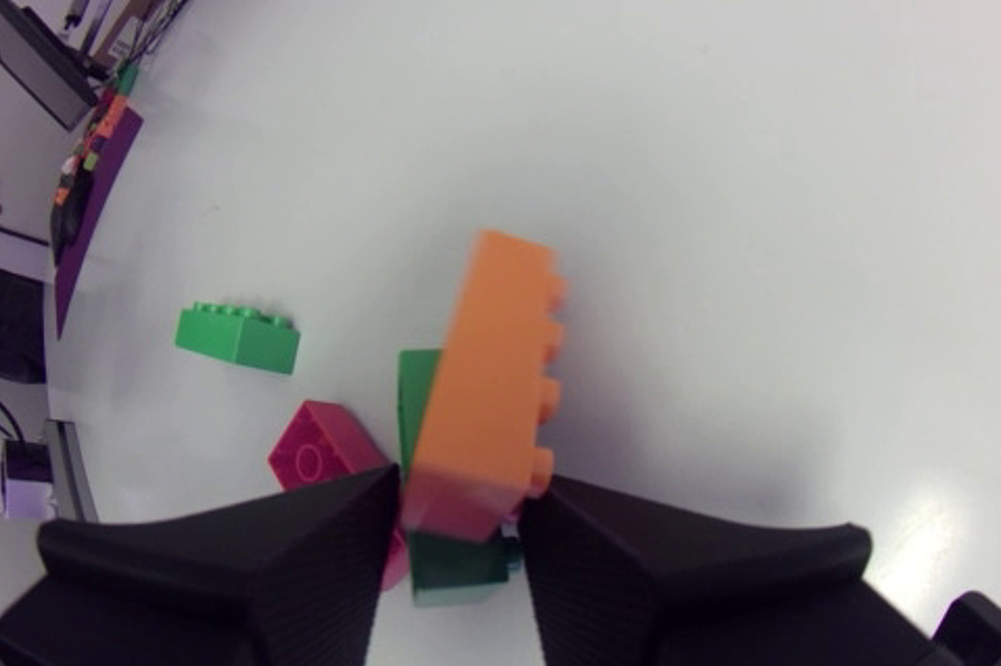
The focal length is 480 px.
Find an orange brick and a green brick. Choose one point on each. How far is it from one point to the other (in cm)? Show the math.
Orange brick: at (483, 466), depth ≈ 8.1 cm
Green brick: at (226, 333), depth ≈ 17.7 cm
Difference across the image ≈ 10.4 cm
Depth difference = 17.7 - 8.1 = 9.6 cm
Distance = √(difference across the image² + depth difference²) = √(10.4² + 9.6²) = 14.2 cm
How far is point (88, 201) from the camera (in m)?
0.569
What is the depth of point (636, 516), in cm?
6.4
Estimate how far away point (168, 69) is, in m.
0.481
